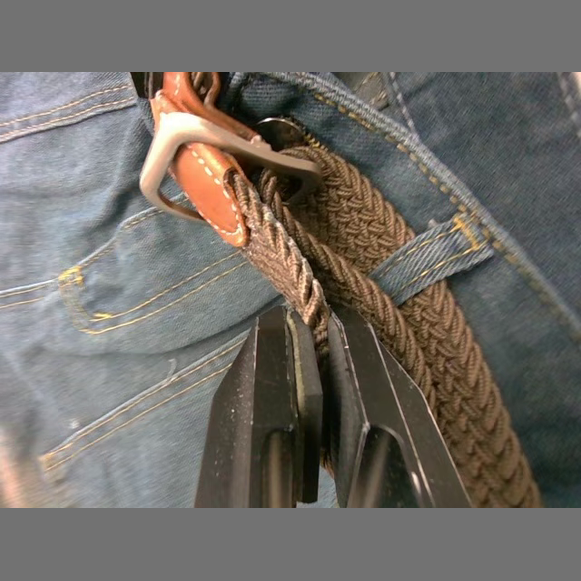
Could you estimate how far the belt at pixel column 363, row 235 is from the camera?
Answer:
About 4.0 inches.
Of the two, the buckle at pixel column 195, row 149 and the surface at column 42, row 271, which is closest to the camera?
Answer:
The buckle at pixel column 195, row 149.
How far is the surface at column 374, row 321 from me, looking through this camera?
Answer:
About 3.4 inches.
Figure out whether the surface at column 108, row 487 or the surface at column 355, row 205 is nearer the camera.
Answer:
The surface at column 355, row 205.
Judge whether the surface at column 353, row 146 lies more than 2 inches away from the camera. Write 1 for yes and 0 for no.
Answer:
1
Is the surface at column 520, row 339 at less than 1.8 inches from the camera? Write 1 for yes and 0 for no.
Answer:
0
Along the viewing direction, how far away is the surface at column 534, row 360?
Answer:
About 3.7 inches.
